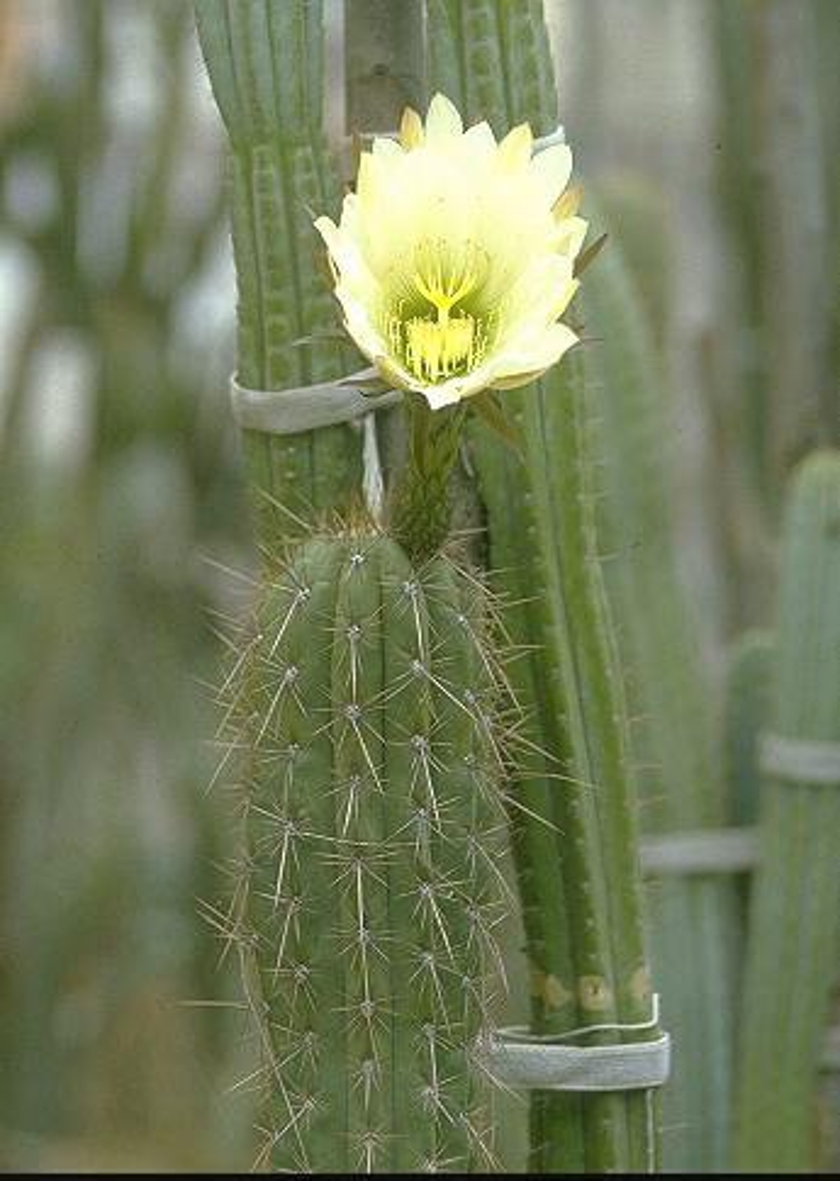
Please verify whether the lens is less than 0.9m from the yellow flower near <456, 256>. Write 1 for yes and 0 for no. -> 0
Give me the depth of the spot at <736, 756>. Tell me briefly. -> The spot at <736, 756> lies at roughly 2.04m from the camera.
Tell me how far into the scene the tall cactus stem near <371, 858> sits, measured from the camera. Tell me briefly. -> The tall cactus stem near <371, 858> sits 1.42m from the camera.
the depth at the white plastic tie near <580, 1060>? Tell me briefly. -> The white plastic tie near <580, 1060> sits 1.58m from the camera.
The spot at <249, 364> closer than 0.7m to the lens? Write 1 for yes and 0 for no. -> 0
